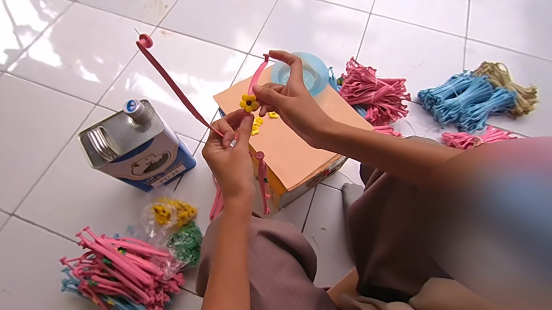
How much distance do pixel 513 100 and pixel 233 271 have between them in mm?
970

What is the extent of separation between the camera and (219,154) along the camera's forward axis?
0.289m

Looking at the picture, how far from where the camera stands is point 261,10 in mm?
1014

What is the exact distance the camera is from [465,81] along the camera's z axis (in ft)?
2.607

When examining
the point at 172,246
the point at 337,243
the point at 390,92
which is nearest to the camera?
the point at 172,246

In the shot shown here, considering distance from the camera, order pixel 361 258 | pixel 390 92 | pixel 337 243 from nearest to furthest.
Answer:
pixel 361 258 < pixel 337 243 < pixel 390 92

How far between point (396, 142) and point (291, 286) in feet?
0.782

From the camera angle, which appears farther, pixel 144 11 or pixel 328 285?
pixel 144 11

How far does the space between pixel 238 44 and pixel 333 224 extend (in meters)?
0.828

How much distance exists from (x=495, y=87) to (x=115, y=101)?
4.210 feet

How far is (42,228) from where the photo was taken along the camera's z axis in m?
0.657

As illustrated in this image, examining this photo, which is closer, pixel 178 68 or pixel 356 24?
pixel 178 68

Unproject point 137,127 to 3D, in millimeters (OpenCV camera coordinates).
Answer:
(-311, -61, 534)

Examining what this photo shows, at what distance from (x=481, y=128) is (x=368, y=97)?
375 millimetres

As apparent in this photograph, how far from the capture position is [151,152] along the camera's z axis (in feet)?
1.858

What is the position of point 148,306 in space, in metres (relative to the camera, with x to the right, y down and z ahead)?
(-0.286, 0.338, 0.532)

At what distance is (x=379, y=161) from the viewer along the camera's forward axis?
296mm

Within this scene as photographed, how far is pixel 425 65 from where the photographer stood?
3.035 ft

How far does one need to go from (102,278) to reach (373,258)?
1.879 ft

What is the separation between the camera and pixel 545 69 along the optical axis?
88.2cm

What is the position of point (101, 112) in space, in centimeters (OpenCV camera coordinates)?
(-58.4, -14.2, 79.6)

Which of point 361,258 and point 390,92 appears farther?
point 390,92

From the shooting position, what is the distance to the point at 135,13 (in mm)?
965
